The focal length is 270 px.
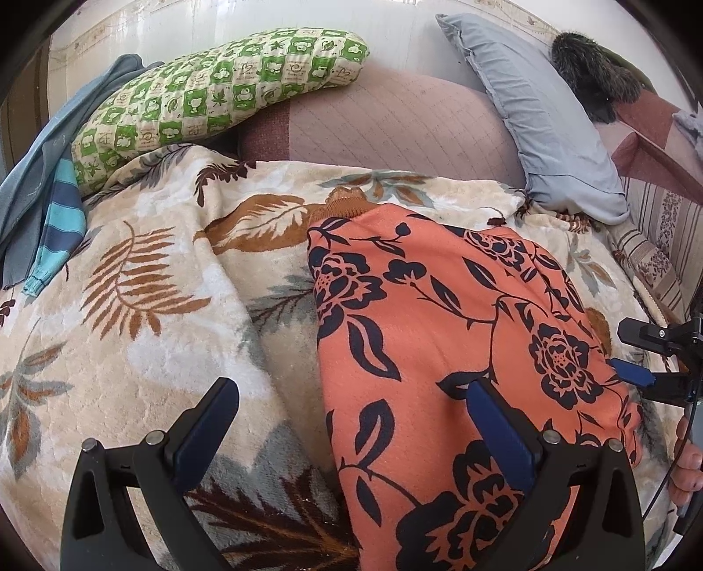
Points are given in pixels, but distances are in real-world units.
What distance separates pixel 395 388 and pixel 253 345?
90 millimetres

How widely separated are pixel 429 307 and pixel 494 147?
0.465 m

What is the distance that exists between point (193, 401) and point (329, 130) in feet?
1.386

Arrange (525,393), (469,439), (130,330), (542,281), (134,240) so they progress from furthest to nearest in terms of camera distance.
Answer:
1. (134,240)
2. (542,281)
3. (130,330)
4. (525,393)
5. (469,439)

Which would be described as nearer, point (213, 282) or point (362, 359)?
point (362, 359)

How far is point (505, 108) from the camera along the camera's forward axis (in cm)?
35.2

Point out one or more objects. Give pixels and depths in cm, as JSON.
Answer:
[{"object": "cream leaf-patterned blanket", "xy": [145, 316], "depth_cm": 16.5}, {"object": "green checked pillow", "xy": [211, 101], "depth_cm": 26.1}, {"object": "grey-blue pillow", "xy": [545, 114], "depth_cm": 28.8}, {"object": "mauve quilted cushion", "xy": [396, 128], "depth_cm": 38.3}]

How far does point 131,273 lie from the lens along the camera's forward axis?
192 mm

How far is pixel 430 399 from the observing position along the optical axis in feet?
0.342

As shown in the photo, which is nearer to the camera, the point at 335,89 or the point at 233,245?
the point at 233,245

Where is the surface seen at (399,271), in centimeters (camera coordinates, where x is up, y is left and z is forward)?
(1.8, -2.8, 15.4)

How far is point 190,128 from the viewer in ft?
0.913

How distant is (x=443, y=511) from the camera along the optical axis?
0.073 metres

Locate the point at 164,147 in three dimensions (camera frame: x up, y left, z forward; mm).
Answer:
(227, 271, 276)

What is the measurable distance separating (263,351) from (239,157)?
41.3cm

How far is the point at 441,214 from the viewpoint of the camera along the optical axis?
30.8 centimetres

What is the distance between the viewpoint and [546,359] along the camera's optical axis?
135mm

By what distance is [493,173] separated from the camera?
430 mm
